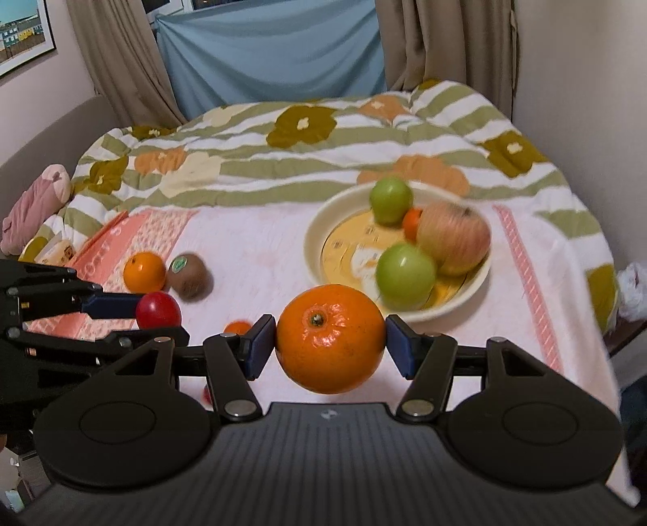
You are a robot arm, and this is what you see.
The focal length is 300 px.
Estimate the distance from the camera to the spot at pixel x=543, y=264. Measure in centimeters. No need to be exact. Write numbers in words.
Twenty-eight centimetres
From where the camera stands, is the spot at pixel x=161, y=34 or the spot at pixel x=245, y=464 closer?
The spot at pixel x=245, y=464
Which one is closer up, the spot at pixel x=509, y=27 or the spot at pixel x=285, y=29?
The spot at pixel x=509, y=27
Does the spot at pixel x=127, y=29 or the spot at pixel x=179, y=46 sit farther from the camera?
The spot at pixel x=179, y=46
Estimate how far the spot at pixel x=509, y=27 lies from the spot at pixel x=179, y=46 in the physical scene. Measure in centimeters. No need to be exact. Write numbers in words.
One hundred sixty-three centimetres
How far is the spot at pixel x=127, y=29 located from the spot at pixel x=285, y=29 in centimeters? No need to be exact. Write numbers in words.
Eighty-three centimetres
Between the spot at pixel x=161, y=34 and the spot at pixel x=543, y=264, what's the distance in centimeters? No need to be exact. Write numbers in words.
One hundred eighty-six centimetres
